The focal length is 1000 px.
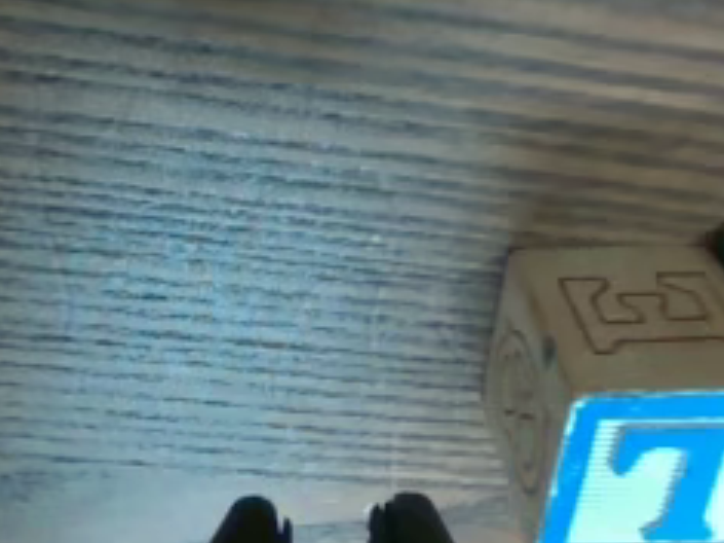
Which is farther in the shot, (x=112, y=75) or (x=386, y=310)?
(x=386, y=310)

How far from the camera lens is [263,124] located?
4.83 inches

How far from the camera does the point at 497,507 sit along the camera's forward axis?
0.166m

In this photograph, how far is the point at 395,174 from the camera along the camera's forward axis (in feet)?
0.422

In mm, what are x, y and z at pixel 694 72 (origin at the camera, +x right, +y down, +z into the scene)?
(42, -25, 126)

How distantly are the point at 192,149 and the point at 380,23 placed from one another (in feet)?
0.092

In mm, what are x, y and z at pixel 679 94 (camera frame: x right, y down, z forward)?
(40, -23, 127)

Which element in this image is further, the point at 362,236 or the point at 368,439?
the point at 368,439

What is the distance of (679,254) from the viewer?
0.139 metres

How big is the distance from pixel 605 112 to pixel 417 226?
0.028 meters

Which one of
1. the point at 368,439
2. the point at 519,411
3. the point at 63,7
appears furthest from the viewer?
the point at 368,439

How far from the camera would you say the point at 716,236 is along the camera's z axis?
0.141 metres

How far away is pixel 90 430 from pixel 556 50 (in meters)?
0.085

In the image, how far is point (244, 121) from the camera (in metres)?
0.122

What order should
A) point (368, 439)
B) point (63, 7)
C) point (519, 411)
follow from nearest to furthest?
point (63, 7) < point (519, 411) < point (368, 439)

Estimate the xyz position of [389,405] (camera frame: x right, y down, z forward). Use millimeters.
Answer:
(4, 20, 151)

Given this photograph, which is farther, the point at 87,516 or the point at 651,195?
the point at 87,516

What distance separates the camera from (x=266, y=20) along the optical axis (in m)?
0.115

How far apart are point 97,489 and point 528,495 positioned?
66mm

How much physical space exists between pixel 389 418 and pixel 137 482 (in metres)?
0.040

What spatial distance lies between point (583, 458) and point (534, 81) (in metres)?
0.045

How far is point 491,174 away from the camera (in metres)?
0.130

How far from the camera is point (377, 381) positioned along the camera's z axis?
0.486 feet
